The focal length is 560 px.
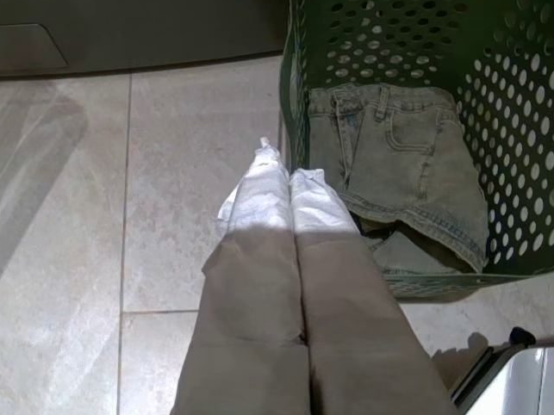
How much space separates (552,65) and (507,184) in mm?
135

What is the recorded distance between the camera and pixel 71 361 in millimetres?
702

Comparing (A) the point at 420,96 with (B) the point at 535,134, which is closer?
(B) the point at 535,134

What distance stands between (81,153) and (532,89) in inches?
23.01

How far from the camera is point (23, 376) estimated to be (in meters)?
0.694

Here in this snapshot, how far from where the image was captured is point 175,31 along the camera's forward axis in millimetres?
750

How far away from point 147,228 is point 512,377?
482 mm

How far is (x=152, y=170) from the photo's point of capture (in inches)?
30.96

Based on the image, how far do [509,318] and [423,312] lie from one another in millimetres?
109

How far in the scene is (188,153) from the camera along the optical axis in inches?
31.30

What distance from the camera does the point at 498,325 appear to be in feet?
2.383

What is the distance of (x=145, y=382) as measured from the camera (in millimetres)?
695

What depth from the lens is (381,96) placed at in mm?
763

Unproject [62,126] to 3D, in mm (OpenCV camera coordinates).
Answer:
(-321, -121, 805)

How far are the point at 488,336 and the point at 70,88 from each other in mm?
684

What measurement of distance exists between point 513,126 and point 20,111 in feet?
2.210

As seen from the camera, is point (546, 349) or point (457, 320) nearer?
point (546, 349)

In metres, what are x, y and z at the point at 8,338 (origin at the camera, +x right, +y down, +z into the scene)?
(-0.356, 0.173, 0.708)

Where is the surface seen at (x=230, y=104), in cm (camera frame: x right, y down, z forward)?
(-7.1, -15.3, 82.0)

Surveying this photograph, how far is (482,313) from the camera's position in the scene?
730mm

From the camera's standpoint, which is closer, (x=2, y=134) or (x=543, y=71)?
(x=543, y=71)
